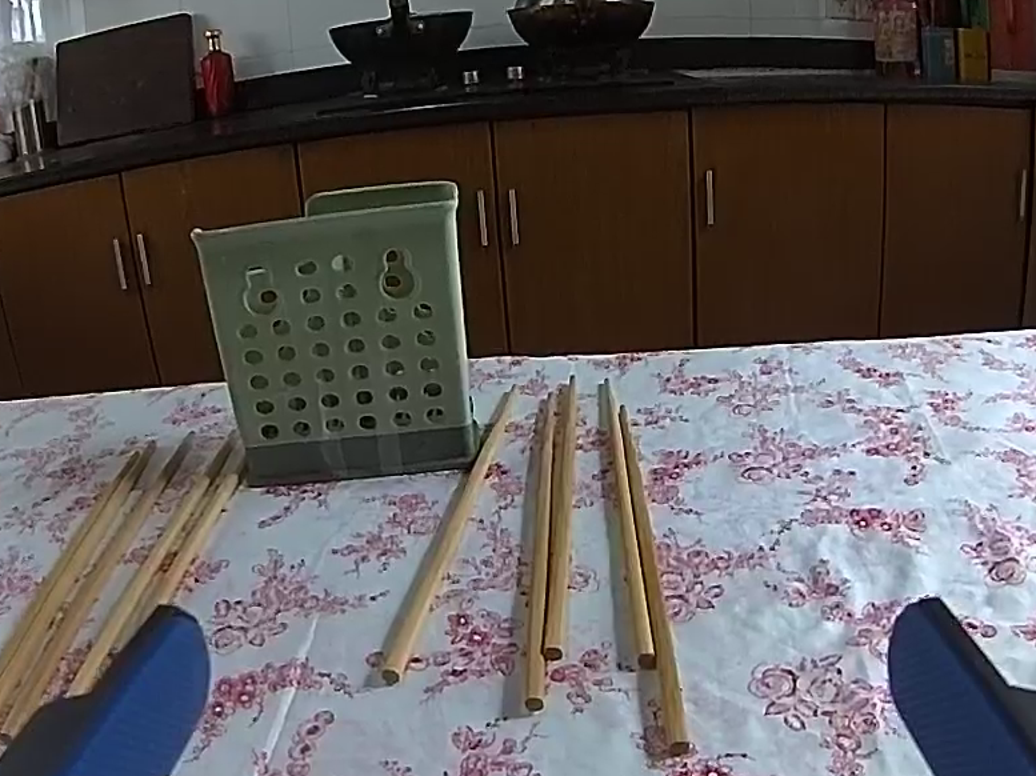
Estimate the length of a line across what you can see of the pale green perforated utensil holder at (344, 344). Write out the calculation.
True size: about 12.6 cm
Edge pixels: (218, 350), (464, 323)
Size in pixels = sqrt((464 - 218)^2 + (350 - 323)^2) = 247 px
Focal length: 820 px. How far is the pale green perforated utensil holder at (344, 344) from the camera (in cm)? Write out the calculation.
Depth = focal length * true size / size in pixels = 820 * 12.6 / 247 = 41.8 cm
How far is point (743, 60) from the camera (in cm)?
194.4
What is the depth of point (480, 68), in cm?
174.3
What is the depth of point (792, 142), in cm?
149.7
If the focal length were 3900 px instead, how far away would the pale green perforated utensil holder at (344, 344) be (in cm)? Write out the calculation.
Depth = focal length * true size / size in pixels = 3900 * 12.6 / 247 = 198.9 cm
